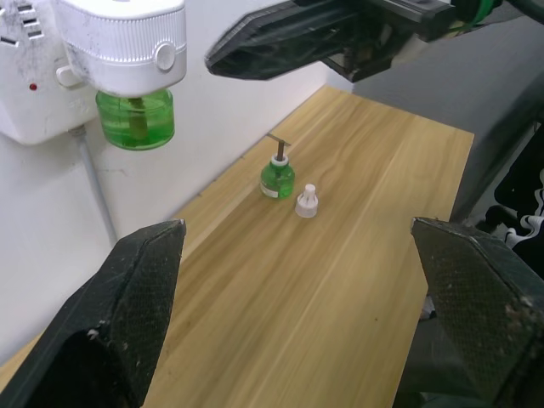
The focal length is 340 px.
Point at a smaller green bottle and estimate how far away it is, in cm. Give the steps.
Pixel: (278, 174)
Endpoints: (277, 154), (277, 198)
Size in pixels = 198 - 154 = 44 px
Physical size ~ 6.0 cm
Depth = focal length * physical size / size in pixels = 340 * 6.0 / 44 = 46.4 cm
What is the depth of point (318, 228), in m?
0.428
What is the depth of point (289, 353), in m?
0.318
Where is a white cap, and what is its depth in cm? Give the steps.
Pixel: (307, 201)
Endpoints: (306, 184), (306, 217)
Size in pixels = 217 - 184 = 33 px
Physical size ~ 4.2 cm
Depth = focal length * physical size / size in pixels = 340 * 4.2 / 33 = 43.3 cm
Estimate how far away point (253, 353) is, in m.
0.316
